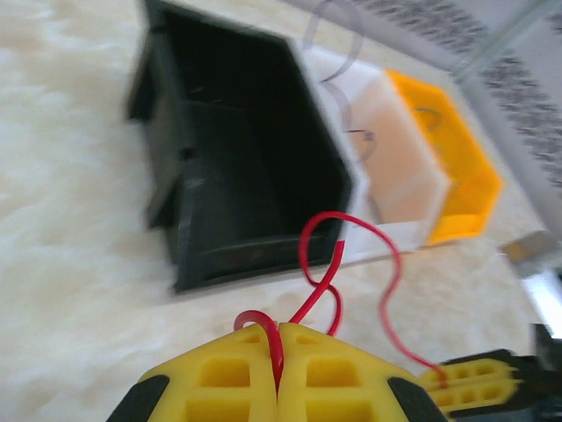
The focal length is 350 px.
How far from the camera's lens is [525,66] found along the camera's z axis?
2.166 feet

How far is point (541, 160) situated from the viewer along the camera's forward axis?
2.085ft

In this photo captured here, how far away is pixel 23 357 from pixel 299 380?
0.538ft

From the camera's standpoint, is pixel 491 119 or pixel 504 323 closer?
pixel 504 323

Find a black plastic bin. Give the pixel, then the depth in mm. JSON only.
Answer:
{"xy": [189, 237], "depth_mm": 174}

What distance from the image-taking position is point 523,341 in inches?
15.45

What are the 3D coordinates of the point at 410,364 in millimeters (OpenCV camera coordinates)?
(113, 126, 287)

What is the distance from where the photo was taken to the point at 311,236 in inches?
9.36

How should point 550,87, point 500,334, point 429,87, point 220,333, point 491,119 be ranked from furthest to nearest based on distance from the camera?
1. point 491,119
2. point 550,87
3. point 429,87
4. point 500,334
5. point 220,333

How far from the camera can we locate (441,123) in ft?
1.371

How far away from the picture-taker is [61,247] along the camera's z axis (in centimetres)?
19.4

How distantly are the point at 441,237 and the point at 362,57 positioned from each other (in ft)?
1.108

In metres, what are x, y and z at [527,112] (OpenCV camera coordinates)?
(0.484, -0.195, 0.656)

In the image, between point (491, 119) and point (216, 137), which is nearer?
point (216, 137)

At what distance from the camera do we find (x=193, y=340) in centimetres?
20.7

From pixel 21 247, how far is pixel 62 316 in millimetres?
44

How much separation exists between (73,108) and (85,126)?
0.016 metres

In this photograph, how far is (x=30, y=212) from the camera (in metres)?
0.194
